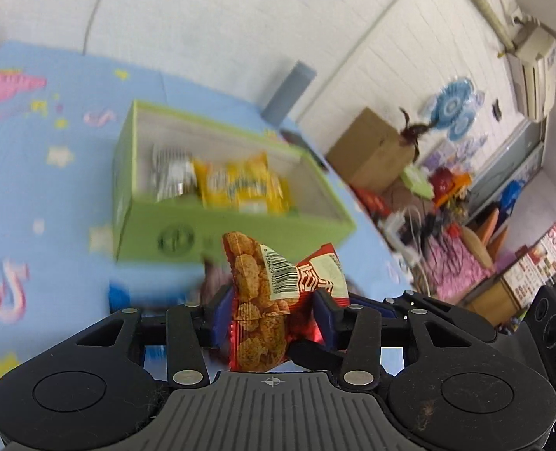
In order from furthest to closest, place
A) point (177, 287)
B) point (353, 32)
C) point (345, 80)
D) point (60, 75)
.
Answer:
1. point (345, 80)
2. point (353, 32)
3. point (60, 75)
4. point (177, 287)

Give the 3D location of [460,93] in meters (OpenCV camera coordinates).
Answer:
(0.856, -0.619, 1.057)

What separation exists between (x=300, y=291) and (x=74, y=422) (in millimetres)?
117

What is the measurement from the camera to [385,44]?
2.429 ft

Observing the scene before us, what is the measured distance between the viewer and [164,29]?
501mm

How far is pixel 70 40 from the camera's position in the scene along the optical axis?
0.406 m

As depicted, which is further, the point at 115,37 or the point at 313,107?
the point at 313,107

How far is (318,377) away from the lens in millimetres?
62

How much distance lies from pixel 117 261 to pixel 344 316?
223 millimetres

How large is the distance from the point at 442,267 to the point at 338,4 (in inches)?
42.23

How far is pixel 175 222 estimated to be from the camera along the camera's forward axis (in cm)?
23.2

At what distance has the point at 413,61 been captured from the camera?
2.721ft

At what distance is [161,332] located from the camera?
0.270 ft

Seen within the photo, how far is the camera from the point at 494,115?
132.7 centimetres

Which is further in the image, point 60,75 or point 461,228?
point 461,228

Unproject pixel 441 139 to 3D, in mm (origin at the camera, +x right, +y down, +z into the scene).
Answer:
(857, -452, 1295)

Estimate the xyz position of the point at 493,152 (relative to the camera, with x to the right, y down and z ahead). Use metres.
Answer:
(1.658, -0.561, 1.729)

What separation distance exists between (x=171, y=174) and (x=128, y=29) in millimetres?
448

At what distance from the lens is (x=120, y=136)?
0.302m

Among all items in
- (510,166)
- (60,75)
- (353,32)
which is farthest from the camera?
(510,166)

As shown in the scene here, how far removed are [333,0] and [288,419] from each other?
830 millimetres

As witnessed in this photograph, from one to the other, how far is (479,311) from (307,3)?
2.791 metres

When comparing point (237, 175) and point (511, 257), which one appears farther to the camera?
point (511, 257)
